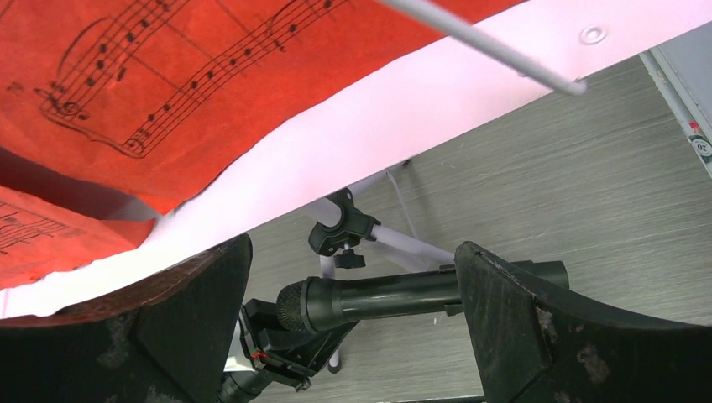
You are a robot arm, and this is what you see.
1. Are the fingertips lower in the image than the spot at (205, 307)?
No.
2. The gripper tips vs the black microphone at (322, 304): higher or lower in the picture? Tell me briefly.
In the picture, the gripper tips appear higher than the black microphone at (322, 304).
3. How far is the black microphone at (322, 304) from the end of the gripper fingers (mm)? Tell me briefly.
Distance is 166 millimetres.
